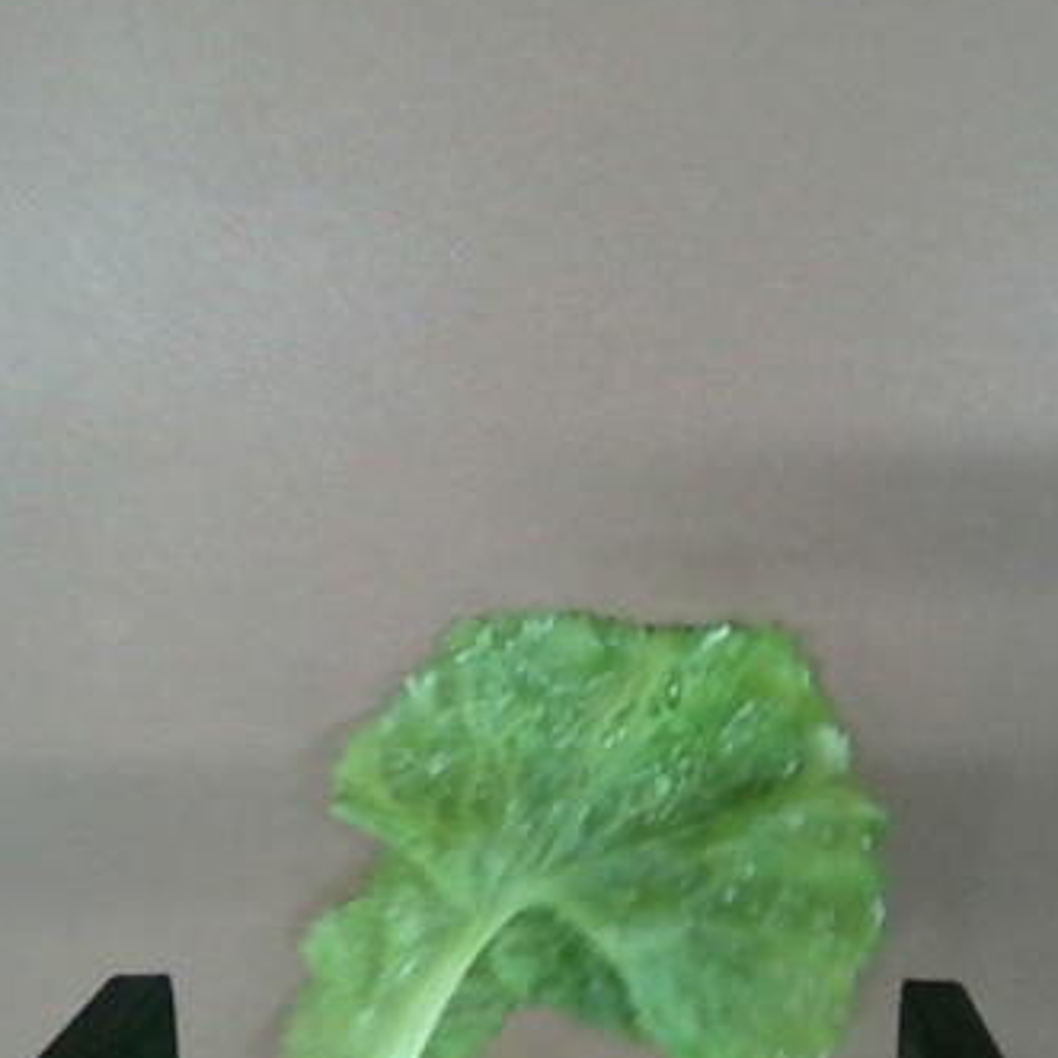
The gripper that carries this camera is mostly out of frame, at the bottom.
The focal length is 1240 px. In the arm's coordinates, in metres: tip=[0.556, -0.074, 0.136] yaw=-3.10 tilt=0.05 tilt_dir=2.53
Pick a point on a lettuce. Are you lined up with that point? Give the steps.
Lettuce: at (628, 832)
Where the gripper would land: (551, 781)
Gap right in the image ~ 0.018 m
Gap up in the image ~ -0.012 m
Image right, in the arm's axes = (cos(yaw), sin(yaw)) = (cos(-3.10), sin(-3.10)) = (-0.999, -0.042)
Image up, in the arm's axes = (-sin(yaw), cos(yaw)) = (0.042, -0.999)
Move = gap right * image right + gap up * image up = 0.018 * (-0.999, -0.042) + (-0.012) * (0.042, -0.999) = (-0.018, 0.011) m
Goal = tip + move = (0.556, -0.074) + (-0.018, 0.011) = (0.538, -0.063) m
Length of the move = sqrt((-0.018)**2 + 0.011**2) = 0.021 m
Lined up (within 0.02 m)? 0.021 >= 0.02, so no
